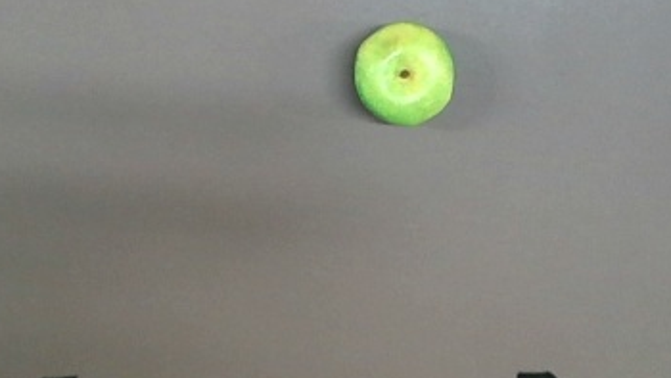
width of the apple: 0.074 metres
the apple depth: 0.555 metres
